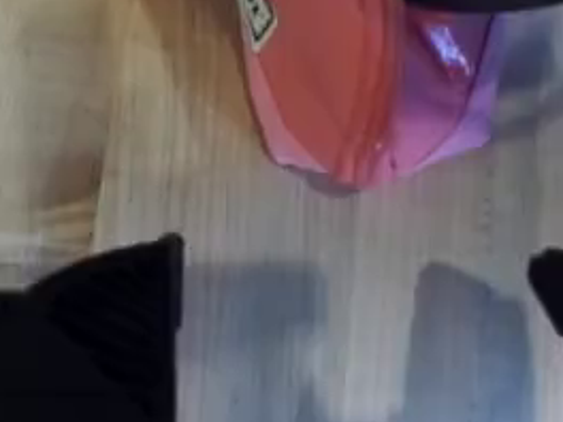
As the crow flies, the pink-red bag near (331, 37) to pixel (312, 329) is 10 cm.
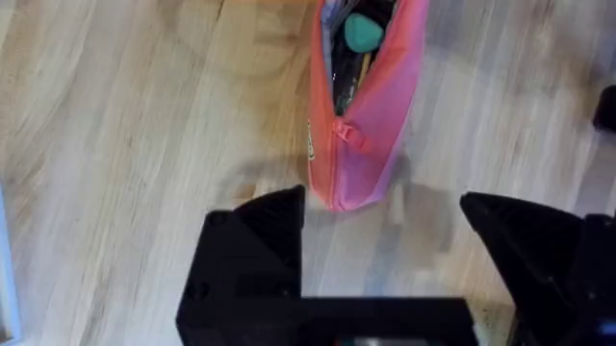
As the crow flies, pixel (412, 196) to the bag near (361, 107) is 13 cm.
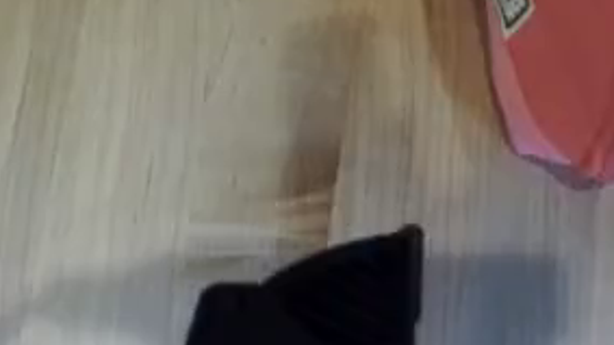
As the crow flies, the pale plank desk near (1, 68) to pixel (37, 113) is 2 cm.
